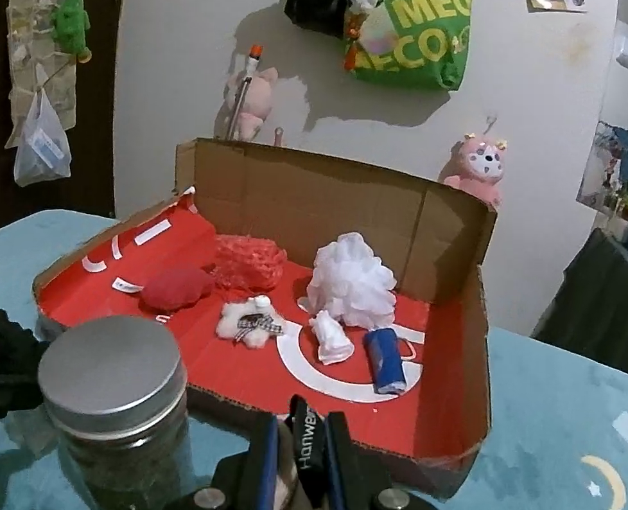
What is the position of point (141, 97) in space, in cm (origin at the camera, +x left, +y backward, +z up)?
(66.7, -138.3, 65.4)

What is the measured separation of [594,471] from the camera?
0.24 meters

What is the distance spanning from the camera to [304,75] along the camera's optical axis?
1.18 meters

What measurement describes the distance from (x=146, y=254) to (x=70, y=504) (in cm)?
27.6

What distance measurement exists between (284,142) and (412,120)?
0.42m

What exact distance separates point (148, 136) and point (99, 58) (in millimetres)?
406

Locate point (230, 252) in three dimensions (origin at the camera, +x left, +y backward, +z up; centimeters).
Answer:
(8.2, -38.7, 0.4)

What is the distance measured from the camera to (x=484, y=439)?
0.18 meters

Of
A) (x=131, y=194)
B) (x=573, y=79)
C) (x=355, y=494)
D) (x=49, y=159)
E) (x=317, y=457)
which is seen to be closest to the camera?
(x=355, y=494)

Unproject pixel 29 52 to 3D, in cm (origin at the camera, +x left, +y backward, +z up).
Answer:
(88.4, -90.1, 71.0)

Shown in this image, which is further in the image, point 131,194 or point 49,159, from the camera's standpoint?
point 131,194

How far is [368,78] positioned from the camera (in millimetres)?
1028

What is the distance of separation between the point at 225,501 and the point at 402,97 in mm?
1210

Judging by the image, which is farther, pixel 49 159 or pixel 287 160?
pixel 49 159

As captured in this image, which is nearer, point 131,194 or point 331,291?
point 331,291

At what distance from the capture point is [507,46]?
3.100 feet

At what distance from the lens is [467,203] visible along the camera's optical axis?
15.38 inches

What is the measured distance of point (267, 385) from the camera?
0.29 metres

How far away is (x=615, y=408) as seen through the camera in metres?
0.32

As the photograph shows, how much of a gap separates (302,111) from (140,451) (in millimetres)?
1232

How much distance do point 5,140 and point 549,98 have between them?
5.510 ft

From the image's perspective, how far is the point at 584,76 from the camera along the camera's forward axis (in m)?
0.89

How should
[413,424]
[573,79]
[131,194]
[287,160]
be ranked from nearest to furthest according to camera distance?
[413,424] → [287,160] → [573,79] → [131,194]
